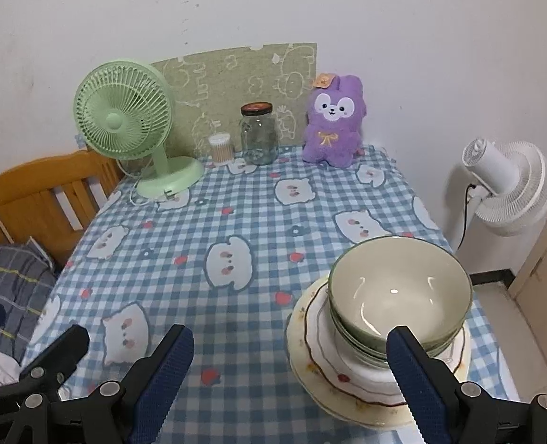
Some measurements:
<question>Is point (260, 42) farther from the camera than point (250, 262), or is it the other way around?</question>
<answer>Point (260, 42)</answer>
<question>does the camera sit more than 100 centimetres from point (213, 222)
(Y/N)</question>
<answer>N</answer>
<question>depth of point (196, 352)
No need to be exact. Don't use digits.</question>
<answer>Thirty-two centimetres</answer>
<question>Estimate the camera's range to point (507, 112). No need to be exact. Don't use digits.</question>
<answer>Sixty-five centimetres</answer>
<question>What depth does the camera see point (351, 78) at? No need to be exact. Don't use digits.</question>
<answer>Sixty centimetres</answer>
<question>Give me the range from the camera to point (500, 223). No need to be exact. Don't use digits.</question>
<answer>Fifty-eight centimetres</answer>
<question>For the log: distance between point (351, 78) and point (196, 352)? No need to be exact. Don't use digits.</question>
<answer>Sixty-three centimetres</answer>
